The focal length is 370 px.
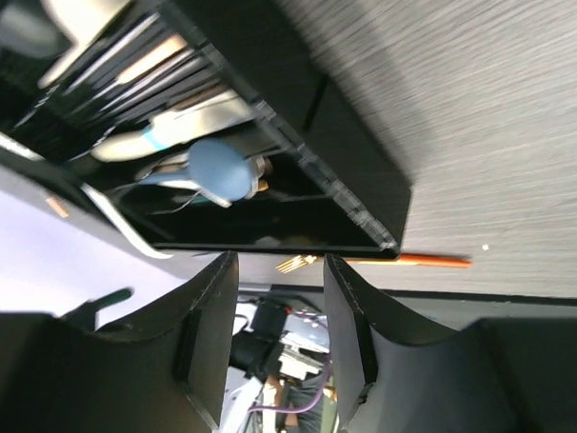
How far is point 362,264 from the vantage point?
40.2 centimetres

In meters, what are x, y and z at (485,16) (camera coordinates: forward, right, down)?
(0.136, 0.073, -0.074)

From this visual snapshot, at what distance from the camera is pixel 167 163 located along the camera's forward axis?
0.290m

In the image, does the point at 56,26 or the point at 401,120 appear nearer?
the point at 56,26

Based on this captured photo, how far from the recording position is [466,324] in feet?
1.509

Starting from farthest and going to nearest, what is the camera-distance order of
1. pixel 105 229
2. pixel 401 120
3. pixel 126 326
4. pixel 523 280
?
pixel 105 229
pixel 523 280
pixel 401 120
pixel 126 326

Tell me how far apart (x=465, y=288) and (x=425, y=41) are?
0.287 metres

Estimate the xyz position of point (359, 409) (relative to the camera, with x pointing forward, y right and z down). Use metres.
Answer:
(0.076, 0.015, 0.040)

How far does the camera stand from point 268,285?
2.089ft

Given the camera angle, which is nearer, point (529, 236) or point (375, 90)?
point (375, 90)

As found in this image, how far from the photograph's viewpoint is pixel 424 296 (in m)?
0.431

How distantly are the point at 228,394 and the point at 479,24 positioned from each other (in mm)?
607

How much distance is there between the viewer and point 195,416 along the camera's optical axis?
8.0 centimetres

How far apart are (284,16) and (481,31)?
8.0cm

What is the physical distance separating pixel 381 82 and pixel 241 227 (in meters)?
0.195

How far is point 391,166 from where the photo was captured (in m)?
0.225

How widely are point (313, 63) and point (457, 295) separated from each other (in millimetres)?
316

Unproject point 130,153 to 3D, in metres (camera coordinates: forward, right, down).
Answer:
(0.298, -0.127, -0.051)

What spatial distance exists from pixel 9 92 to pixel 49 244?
569 mm

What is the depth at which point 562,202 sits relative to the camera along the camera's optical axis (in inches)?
8.35

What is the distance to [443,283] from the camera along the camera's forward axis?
377mm

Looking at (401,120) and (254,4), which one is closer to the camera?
(254,4)

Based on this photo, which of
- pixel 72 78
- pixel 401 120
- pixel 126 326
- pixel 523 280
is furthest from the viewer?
pixel 523 280
